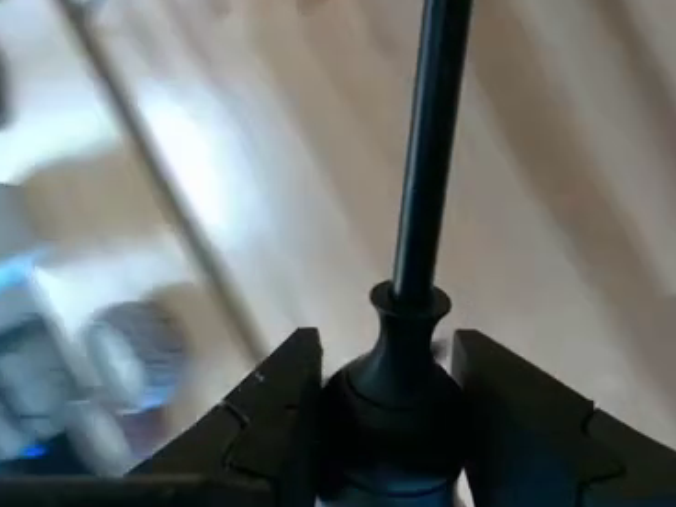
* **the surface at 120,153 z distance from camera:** 32.4cm
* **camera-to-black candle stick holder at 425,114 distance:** 7.4cm
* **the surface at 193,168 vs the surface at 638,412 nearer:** The surface at 638,412
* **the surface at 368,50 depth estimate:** 38.2cm
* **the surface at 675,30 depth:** 28.2cm
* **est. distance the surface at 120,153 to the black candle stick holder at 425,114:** 28.4cm
